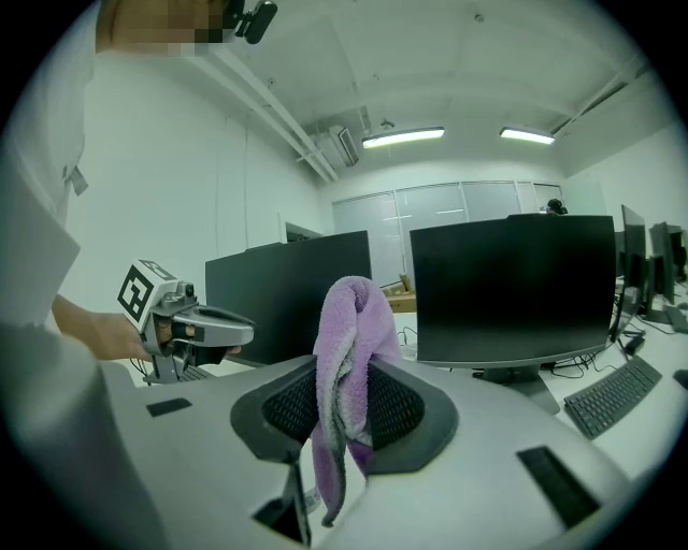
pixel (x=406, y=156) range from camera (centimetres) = 248
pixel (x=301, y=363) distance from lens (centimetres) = 8
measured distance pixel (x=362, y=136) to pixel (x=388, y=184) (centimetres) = 111
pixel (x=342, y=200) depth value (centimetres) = 289
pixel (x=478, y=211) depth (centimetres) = 222
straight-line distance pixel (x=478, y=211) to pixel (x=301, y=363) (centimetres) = 333
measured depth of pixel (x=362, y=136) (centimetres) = 256
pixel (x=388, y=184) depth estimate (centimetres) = 263
